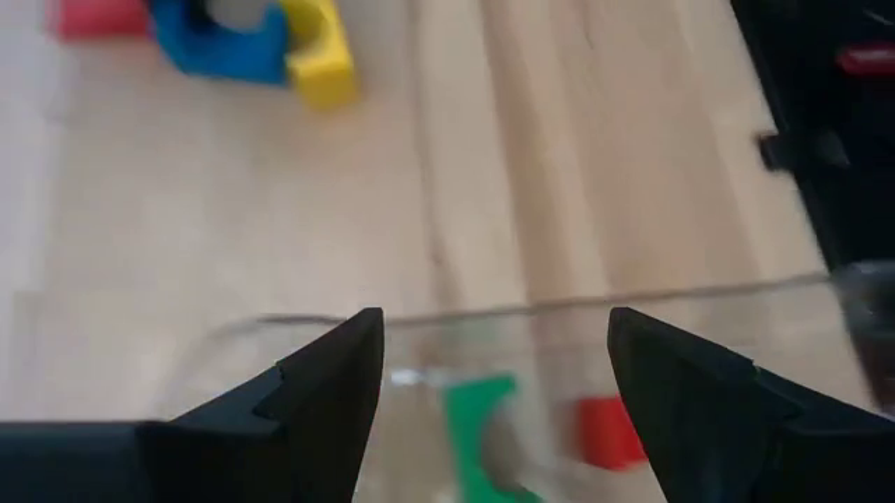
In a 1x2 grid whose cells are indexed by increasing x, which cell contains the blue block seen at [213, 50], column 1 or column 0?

Column 0.

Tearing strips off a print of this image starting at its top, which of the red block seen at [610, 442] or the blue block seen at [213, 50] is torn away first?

The blue block.

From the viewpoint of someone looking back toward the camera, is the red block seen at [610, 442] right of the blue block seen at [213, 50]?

No.

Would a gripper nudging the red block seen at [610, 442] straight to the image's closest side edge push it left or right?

Right.

